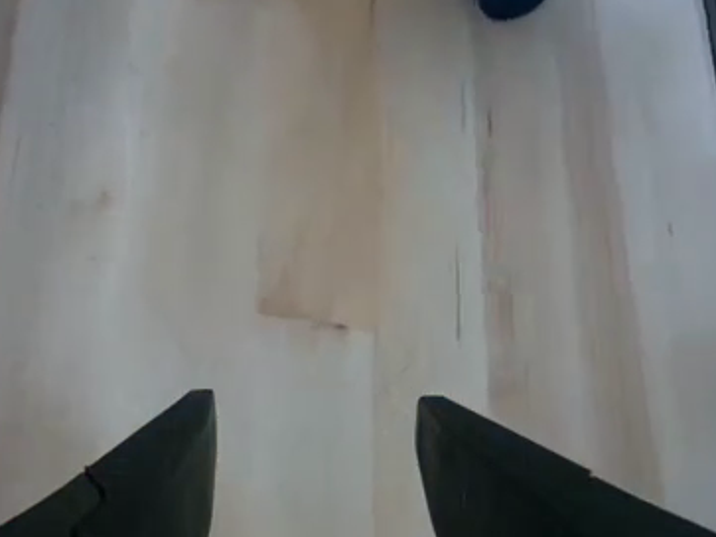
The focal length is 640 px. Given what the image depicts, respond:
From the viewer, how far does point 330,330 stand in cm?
22.0

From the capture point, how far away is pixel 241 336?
20.6cm

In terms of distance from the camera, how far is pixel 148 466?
72 millimetres

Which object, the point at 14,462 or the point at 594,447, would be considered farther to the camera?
the point at 594,447

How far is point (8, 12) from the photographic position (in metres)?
0.203

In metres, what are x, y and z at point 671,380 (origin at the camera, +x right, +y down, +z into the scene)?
(0.126, 0.046, 0.279)

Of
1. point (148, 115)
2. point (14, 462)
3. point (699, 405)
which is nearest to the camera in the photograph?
point (14, 462)

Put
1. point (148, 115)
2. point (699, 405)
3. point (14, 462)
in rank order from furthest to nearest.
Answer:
point (699, 405), point (148, 115), point (14, 462)

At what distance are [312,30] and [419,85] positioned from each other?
4.8 centimetres

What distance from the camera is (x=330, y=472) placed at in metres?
0.205

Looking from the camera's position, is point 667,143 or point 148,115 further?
point 667,143

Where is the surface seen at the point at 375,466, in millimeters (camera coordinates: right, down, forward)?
(5, 66, 213)

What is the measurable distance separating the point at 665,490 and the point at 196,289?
0.196 meters

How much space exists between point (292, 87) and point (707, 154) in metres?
0.205

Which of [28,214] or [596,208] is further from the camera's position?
[596,208]

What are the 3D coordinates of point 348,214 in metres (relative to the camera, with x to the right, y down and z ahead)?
(-0.004, -0.019, 0.237)

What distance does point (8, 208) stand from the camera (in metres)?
0.185

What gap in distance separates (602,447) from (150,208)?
0.189 metres

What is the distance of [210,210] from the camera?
21.4 cm

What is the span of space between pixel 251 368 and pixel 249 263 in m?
0.036

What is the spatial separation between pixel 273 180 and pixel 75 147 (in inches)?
2.67

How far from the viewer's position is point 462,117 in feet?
0.893

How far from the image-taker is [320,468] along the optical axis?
0.670 ft
